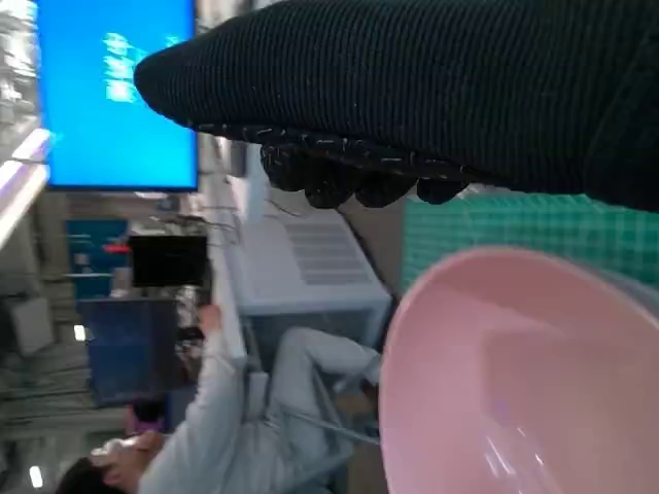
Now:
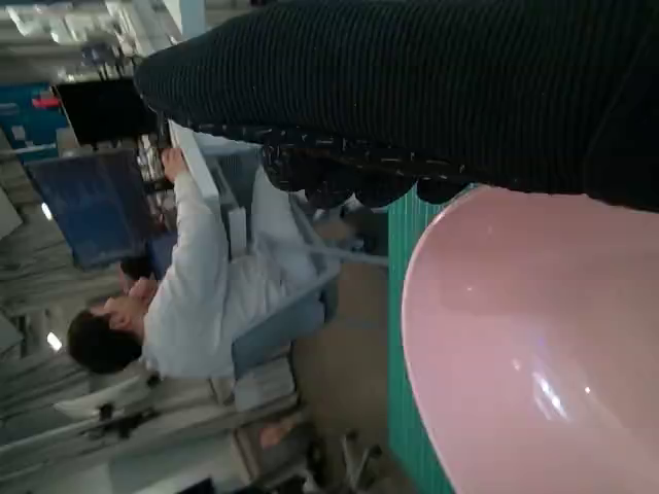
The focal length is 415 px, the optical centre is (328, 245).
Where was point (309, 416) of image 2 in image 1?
out of view
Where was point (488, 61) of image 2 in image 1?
on the gripper
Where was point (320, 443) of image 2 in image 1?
out of view
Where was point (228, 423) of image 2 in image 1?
out of view
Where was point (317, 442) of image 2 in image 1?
out of view
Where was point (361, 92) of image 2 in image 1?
on the gripper
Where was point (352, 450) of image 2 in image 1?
out of view
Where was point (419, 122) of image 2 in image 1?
on the gripper
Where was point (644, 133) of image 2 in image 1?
on the gripper
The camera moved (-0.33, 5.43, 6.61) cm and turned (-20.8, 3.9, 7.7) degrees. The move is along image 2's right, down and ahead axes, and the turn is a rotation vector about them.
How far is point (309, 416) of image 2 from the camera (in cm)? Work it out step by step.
Match in image 1: out of view, so can't triangulate
Estimated depth ≈ 322.9 cm
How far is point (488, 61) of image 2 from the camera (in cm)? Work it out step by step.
Match in image 1: it moves with the camera, so can't triangulate
Estimated depth ≈ 5.7 cm
